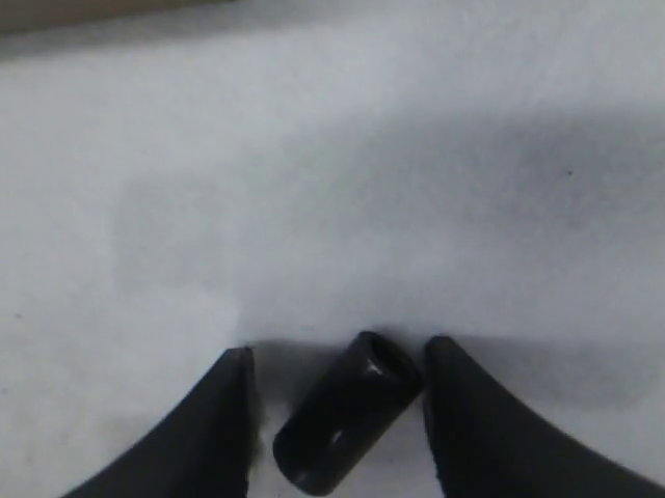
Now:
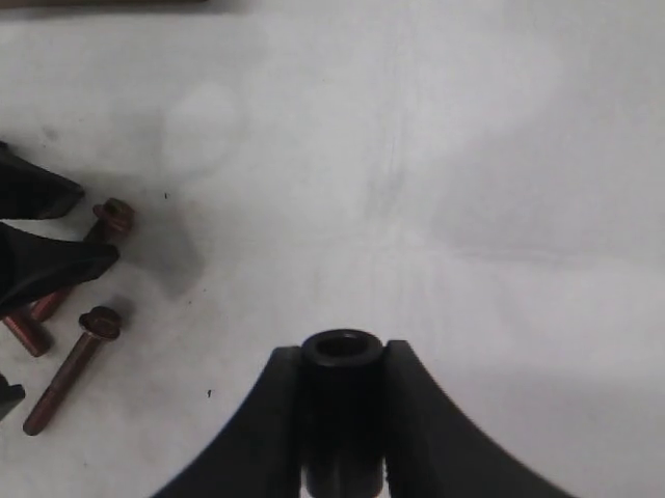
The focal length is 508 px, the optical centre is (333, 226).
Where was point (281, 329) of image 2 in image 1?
out of view
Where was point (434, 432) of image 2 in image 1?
on the gripper
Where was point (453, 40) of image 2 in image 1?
out of view
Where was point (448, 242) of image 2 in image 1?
out of view
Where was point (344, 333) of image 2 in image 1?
on the gripper
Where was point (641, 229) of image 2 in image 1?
out of view
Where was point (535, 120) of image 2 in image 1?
out of view
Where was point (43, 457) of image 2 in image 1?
out of view
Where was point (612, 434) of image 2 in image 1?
out of view
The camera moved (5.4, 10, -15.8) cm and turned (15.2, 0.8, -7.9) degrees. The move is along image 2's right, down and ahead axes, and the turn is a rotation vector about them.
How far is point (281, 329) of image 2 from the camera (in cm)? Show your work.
Match in image 1: out of view, so can't triangulate
Depth ≈ 24.4 cm
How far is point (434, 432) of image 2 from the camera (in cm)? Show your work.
Match in image 1: it moves with the camera, so can't triangulate
Depth ≈ 7.9 cm
